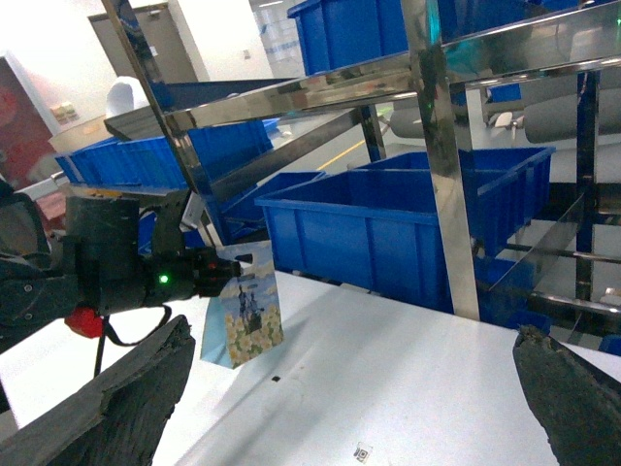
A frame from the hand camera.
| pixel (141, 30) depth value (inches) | 29 |
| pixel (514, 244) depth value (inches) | 36 |
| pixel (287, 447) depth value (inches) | 17 |
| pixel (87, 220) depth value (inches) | 13 |
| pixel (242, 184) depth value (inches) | 41 |
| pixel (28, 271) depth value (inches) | 12 |
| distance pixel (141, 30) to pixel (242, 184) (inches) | 16 |
